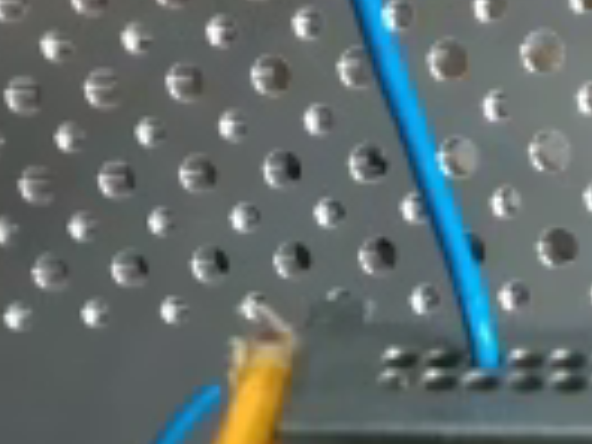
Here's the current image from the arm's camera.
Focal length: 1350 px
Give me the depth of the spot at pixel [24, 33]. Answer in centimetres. 34.3
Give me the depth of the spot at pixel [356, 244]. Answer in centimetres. 31.7
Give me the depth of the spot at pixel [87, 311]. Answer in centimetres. 34.7
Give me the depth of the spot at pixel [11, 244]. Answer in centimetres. 35.3
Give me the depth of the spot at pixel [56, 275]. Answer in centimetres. 35.2
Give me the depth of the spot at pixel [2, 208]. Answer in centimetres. 35.1
